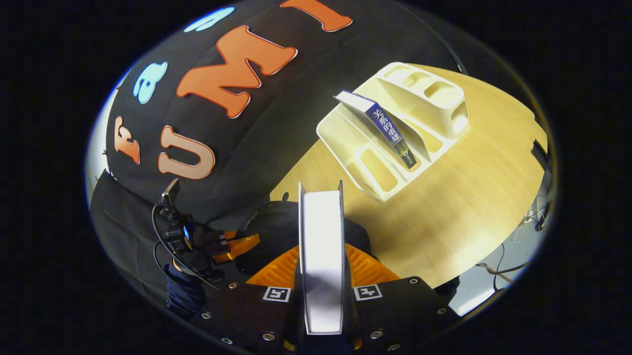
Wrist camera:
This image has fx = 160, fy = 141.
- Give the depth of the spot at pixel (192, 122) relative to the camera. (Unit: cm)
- 42 centimeters
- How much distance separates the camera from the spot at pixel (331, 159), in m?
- 0.60 meters
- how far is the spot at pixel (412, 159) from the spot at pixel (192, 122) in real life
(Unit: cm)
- 73 centimeters
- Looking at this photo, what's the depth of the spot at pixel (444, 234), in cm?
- 23 centimeters
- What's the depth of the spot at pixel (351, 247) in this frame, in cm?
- 13 centimeters
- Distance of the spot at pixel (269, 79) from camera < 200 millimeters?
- no
